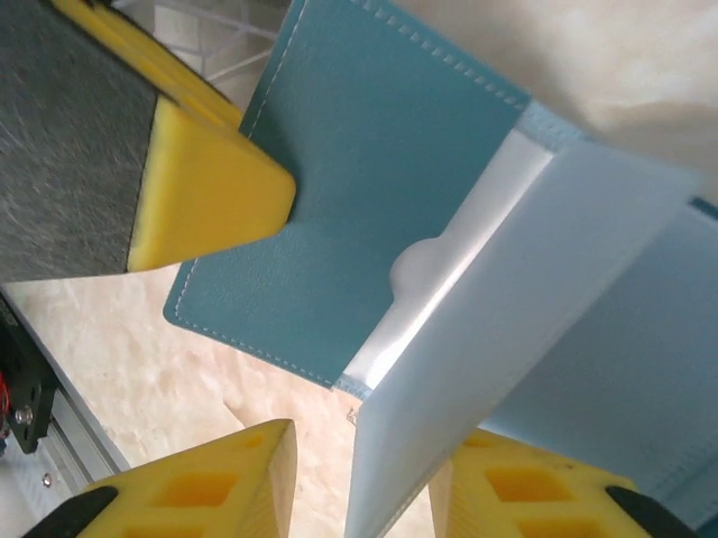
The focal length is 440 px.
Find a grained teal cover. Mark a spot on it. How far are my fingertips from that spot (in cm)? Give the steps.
Where the fingertips would meet: pixel (362, 440), depth ≈ 9.3 cm
Grained teal cover: pixel (385, 120), depth ≈ 10.6 cm
Ahead = object depth − fingertip depth = 10.6 − 9.3 = 1.3 cm
Right of the fingertips ≈ 0.6 cm
Down from the fingertips ≈ -7.2 cm
Straight-line distance = √(ahead² + right² + down²) = √(1.3² + 0.6² + (-7.2)²) = 7.3 cm
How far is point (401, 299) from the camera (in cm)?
12.8
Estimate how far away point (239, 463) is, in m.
0.071
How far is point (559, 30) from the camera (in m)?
0.115
